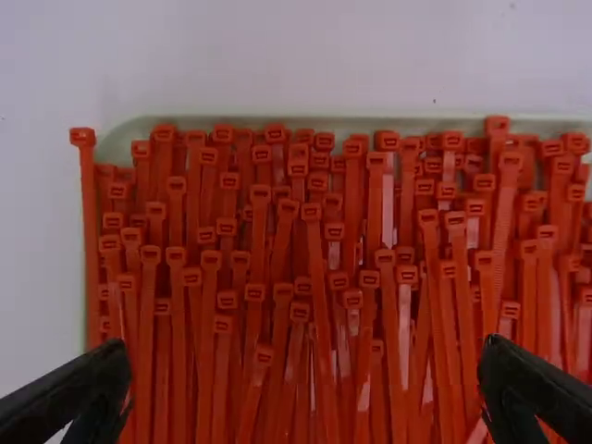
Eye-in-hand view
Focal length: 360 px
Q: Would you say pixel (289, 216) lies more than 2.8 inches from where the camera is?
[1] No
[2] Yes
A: [2] Yes
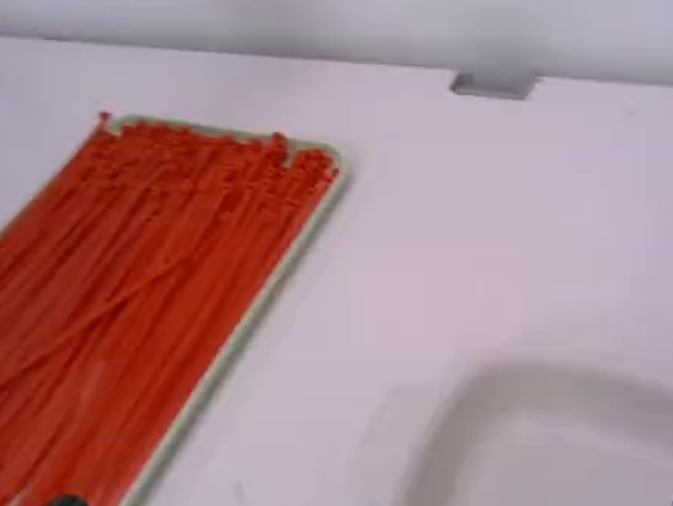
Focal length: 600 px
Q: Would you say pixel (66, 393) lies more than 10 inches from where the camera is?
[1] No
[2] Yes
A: [2] Yes
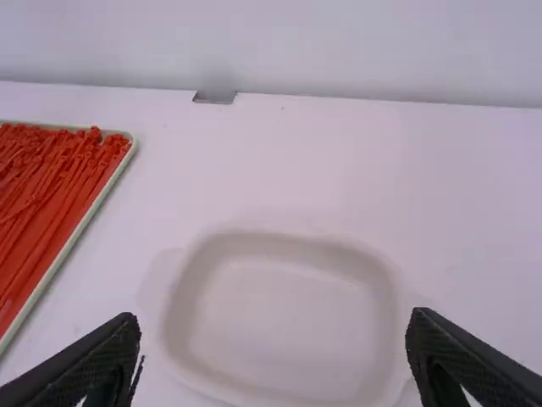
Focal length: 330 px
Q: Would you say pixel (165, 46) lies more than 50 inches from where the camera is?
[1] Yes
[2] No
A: [2] No
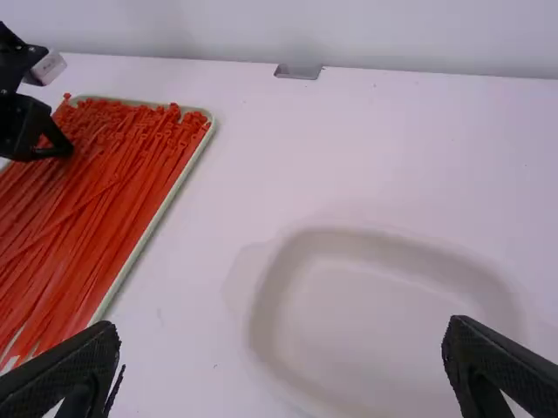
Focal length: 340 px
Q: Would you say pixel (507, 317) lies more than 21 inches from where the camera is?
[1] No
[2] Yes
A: [1] No
